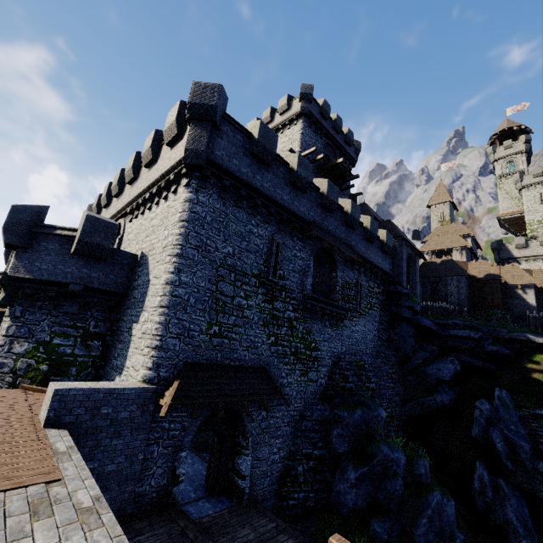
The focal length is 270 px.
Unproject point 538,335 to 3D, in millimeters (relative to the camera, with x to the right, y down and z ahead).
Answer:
(24724, 5935, 25156)

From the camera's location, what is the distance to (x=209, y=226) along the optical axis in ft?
39.2

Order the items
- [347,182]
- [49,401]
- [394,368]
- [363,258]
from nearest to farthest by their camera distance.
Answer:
[49,401] < [363,258] < [394,368] < [347,182]

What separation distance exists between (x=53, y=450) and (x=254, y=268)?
9416 millimetres

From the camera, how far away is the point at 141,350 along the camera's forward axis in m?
10.4

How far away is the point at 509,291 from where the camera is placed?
112 ft

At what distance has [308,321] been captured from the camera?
1617cm

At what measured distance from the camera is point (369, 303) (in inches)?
862

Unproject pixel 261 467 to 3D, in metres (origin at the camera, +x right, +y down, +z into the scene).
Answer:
(-0.46, 9.13, 12.68)

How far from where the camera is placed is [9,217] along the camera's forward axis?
1202 cm

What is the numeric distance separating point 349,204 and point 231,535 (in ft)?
61.1

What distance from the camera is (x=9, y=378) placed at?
11.4 meters

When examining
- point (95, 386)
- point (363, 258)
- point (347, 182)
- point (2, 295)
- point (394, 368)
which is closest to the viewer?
point (95, 386)

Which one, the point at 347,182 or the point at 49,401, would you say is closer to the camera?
the point at 49,401

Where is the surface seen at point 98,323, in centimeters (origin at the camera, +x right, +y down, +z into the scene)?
(-819, 247, 1288)

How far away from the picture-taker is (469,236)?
4162 centimetres

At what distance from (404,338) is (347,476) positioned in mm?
13940

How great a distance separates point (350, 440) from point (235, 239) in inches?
465

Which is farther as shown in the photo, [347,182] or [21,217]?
[347,182]

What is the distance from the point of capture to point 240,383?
11789 millimetres

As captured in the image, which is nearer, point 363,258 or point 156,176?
point 156,176

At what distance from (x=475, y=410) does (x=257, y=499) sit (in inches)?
685

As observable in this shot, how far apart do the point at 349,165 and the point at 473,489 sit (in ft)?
104
